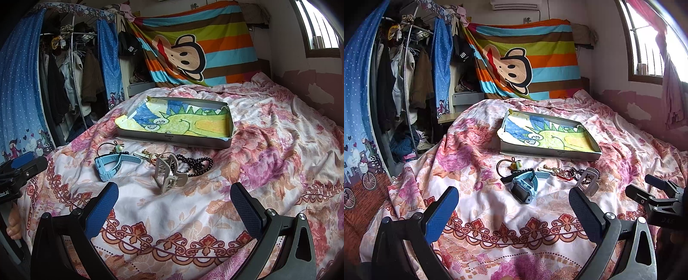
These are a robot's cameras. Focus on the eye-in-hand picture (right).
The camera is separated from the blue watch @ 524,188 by 24 cm.
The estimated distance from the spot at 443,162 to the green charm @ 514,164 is 19 cm.
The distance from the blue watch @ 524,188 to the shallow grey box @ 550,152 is 18 cm.
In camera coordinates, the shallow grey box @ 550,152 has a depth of 38 cm.
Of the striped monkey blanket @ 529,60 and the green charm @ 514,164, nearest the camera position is the green charm.
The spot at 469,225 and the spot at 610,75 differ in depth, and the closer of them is the spot at 469,225.
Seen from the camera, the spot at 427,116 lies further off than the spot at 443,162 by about 75 cm.
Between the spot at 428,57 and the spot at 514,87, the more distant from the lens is the spot at 514,87.
